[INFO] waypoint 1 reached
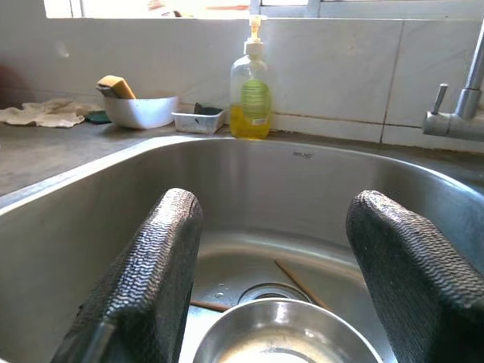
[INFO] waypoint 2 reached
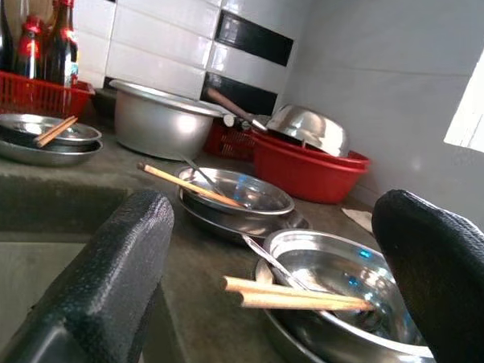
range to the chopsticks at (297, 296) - 192 mm
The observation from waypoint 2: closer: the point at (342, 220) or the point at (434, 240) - the point at (434, 240)
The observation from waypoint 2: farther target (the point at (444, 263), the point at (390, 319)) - the point at (390, 319)
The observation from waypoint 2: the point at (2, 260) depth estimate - 425 mm
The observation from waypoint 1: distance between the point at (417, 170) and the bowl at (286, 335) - 278 mm
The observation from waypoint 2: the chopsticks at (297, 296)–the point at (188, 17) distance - 935 mm
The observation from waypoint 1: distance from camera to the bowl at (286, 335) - 338 mm
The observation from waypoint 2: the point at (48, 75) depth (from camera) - 681 mm
